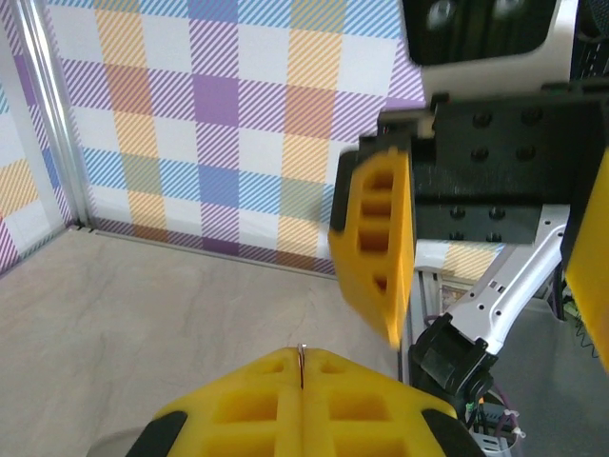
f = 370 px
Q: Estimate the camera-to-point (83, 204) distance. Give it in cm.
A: 85.7
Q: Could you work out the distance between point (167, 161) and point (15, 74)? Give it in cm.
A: 29.8
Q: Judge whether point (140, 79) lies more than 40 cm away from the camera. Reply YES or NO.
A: YES
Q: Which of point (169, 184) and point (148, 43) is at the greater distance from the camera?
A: point (169, 184)
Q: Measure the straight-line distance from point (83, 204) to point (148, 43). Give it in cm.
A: 40.7
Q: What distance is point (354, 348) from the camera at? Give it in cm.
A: 59.9
